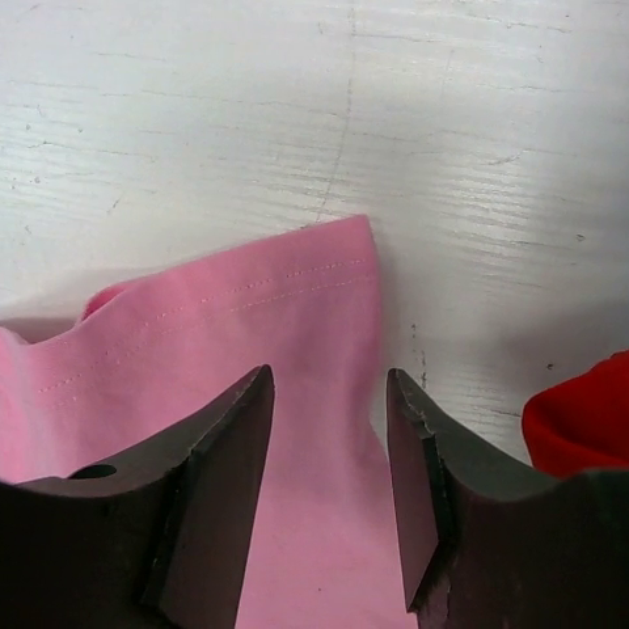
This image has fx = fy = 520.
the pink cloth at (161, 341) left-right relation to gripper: left
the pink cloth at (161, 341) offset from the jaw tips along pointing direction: 1.2 inches
